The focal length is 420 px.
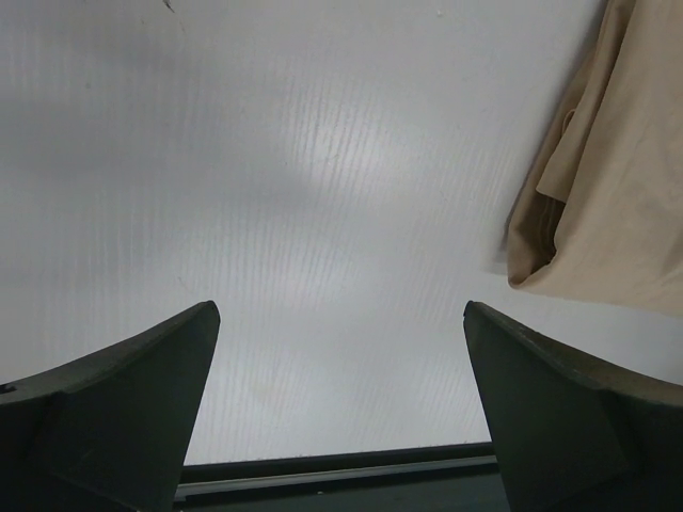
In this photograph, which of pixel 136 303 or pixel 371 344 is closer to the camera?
pixel 136 303

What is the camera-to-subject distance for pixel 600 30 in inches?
9.38

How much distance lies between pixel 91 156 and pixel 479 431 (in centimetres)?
35.1

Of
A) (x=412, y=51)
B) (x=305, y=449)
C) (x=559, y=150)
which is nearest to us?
(x=412, y=51)

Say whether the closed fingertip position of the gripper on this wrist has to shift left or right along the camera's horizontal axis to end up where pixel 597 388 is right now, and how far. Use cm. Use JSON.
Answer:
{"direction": "right", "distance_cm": 4.6}

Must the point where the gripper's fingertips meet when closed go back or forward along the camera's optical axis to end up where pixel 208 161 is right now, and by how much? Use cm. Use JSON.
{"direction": "forward", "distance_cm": 6.1}

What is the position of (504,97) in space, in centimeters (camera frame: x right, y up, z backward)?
(9.5, 9.8, -24.7)

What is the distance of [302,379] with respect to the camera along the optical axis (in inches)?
11.09

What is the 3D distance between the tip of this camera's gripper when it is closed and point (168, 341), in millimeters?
60

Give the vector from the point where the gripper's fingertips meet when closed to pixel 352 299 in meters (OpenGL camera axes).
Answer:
(0.007, -0.006, -0.119)

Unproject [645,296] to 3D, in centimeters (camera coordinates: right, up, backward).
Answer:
(22.9, -2.5, -31.6)

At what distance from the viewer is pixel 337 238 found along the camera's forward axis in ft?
0.817

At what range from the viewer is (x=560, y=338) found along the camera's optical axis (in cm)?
34.8

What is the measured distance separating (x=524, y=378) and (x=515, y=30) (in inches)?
8.40

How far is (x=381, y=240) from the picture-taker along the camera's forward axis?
259mm

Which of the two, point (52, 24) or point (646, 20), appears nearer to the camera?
point (52, 24)

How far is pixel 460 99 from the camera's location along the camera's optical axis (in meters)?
0.239

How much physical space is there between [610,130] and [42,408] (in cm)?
28.7

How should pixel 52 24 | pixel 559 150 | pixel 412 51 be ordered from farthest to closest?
pixel 559 150
pixel 412 51
pixel 52 24

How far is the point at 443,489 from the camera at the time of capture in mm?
379

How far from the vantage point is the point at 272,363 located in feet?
0.884

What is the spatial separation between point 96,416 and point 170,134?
15.6cm

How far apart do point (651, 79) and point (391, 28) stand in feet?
0.513

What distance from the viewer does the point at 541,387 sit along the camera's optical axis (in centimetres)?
9.2

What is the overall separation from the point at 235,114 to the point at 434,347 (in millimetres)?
207

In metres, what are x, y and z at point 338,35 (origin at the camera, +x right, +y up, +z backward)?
(-0.003, 0.113, -0.206)

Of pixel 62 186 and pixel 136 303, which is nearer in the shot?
pixel 62 186
